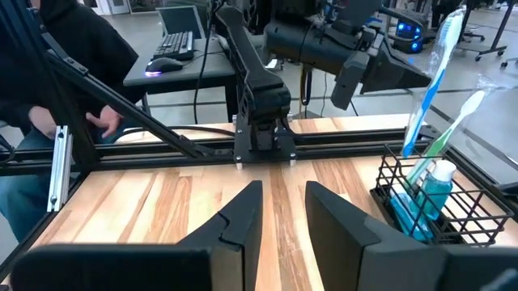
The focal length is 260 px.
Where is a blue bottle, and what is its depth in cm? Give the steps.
Position in the image: (438, 185)
Edges: (425, 212), (449, 161)
Span in the image = sqrt((449 - 425)^2 + (212 - 161)^2) = 56 px
Physical span: about 7.8 cm
Depth = focal length * physical span / span in the image = 260 * 7.8 / 56 = 36.2 cm
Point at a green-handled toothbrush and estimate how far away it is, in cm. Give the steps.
Position in the image: (473, 101)
Edges: (409, 180), (482, 90)
Span in the image = sqrt((482 - 409)^2 + (180 - 90)^2) = 116 px
Physical span: about 14.4 cm
Depth = focal length * physical span / span in the image = 260 * 14.4 / 116 = 32.3 cm
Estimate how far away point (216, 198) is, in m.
0.458
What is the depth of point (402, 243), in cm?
5.7
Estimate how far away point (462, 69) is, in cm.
356.7
